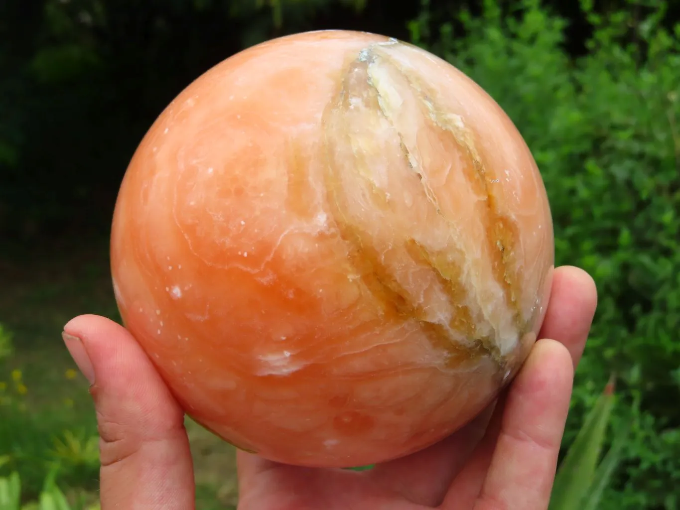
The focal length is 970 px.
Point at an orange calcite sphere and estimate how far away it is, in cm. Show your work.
Pixel: (333, 249)
Opposite edges: (115, 211), (547, 286)
Span in the image = √((547 − 115)² + (286 − 211)²) = 438 px
Real span ≈ 10.3 cm
Distance = focal length × real span ÷ span in the image = 970 × 10.3 ÷ 438 = 22.8 cm
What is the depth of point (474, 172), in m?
0.232
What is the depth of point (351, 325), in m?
0.221
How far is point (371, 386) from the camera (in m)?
0.226
